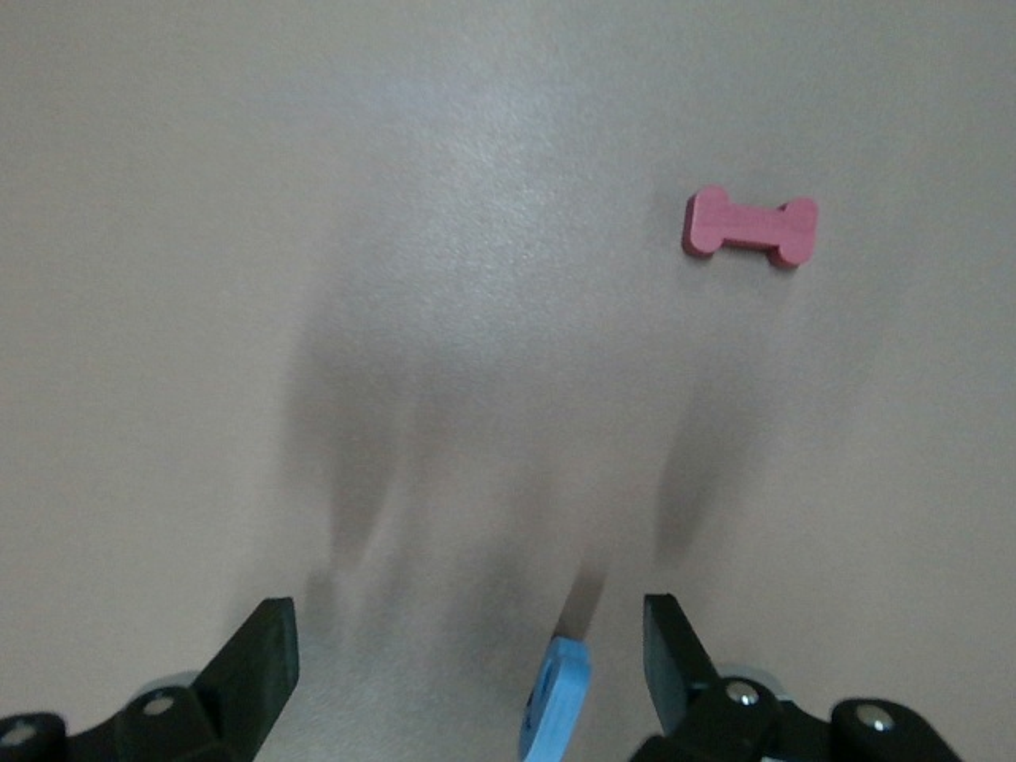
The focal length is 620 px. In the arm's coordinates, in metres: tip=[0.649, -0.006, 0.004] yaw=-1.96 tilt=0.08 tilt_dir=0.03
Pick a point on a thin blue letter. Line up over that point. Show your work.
Thin blue letter: at (556, 719)
Going straight down, the gripper lands at: (473, 594)
Gap right in the image ≈ 0.022 m
Gap up in the image ≈ -0.025 m
Image right, in the arm's axes = (cos(yaw), sin(yaw)) = (cos(-1.96), sin(-1.96)) = (-0.379, -0.925)
Image up, in the arm's axes = (-sin(yaw), cos(yaw)) = (0.925, -0.379)
Move = gap right · image right + gap up · image up = 0.022 · (-0.379, -0.925) + (-0.025) · (0.925, -0.379) = (-0.031, -0.011) m
Target = tip + move = (0.649, -0.006) + (-0.031, -0.011) = (0.618, -0.017) m
Length of the move = √((-0.031)² + (-0.011)²) = 0.033 m
Lined up to begin with (within 0.02 m)? 0.033 ≥ 0.02, so no
